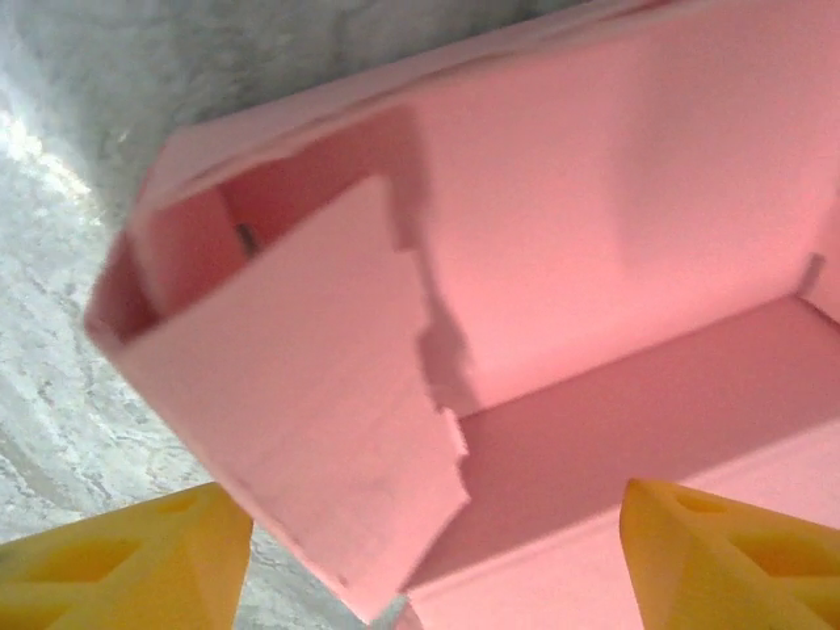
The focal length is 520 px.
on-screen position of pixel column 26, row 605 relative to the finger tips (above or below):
below
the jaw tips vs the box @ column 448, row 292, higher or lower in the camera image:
lower
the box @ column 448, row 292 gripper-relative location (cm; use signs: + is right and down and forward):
[0.3, -2.7, 3.8]
